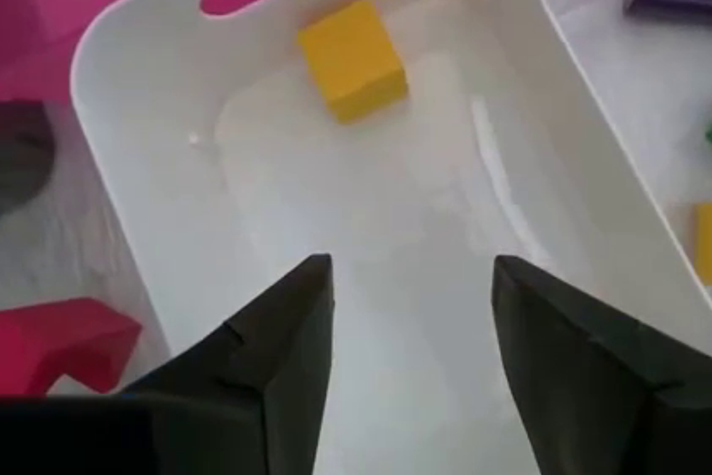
(1) which way should the white tray at <146, 24> move sideways to be horizontally centered in the image? one word please.
Solution: Right.
(2) Moving forward 10 centimetres, would the gripper's fingertips stop short of the white tray at <146, 24>? Write 1 for yes and 0 for no.
Solution: 0
(3) Which vertical image direction gets the gripper lined up with the white tray at <146, 24>?
Solution: Up.
